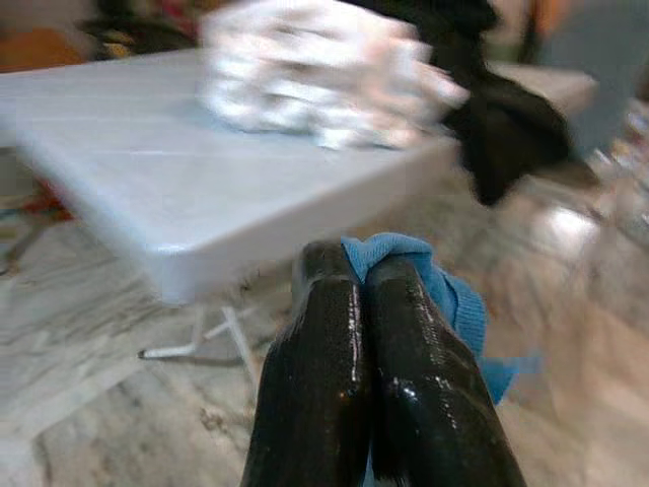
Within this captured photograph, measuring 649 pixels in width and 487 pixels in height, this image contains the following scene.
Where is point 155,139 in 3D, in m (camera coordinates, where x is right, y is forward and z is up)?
(-0.175, 0.418, 0.105)

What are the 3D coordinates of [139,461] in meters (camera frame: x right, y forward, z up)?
(-0.396, 0.861, -0.459)

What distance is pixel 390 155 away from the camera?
1.188ft

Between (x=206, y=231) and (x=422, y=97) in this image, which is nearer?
(x=206, y=231)

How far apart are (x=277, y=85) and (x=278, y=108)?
2.0cm

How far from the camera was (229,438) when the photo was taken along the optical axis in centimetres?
89.7

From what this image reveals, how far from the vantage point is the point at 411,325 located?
63 millimetres

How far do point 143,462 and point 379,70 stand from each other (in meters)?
0.902

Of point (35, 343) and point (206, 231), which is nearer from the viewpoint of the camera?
point (206, 231)

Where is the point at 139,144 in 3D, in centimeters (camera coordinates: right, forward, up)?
(-18.8, 41.0, 9.8)

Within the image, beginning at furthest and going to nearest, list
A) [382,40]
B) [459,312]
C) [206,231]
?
[382,40]
[206,231]
[459,312]

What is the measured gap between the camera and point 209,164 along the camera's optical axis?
362 millimetres

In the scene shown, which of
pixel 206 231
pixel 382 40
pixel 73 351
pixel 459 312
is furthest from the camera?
pixel 73 351

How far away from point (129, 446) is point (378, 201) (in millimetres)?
853

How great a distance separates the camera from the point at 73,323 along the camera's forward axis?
1.160 metres

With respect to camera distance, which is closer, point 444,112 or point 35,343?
point 444,112

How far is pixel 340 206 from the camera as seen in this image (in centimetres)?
32.4

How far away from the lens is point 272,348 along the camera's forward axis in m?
0.072

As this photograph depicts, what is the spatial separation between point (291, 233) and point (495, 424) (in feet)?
0.818

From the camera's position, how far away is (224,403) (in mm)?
964

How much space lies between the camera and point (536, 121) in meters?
0.472

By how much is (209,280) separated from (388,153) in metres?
0.193

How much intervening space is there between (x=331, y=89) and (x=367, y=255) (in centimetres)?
29.7
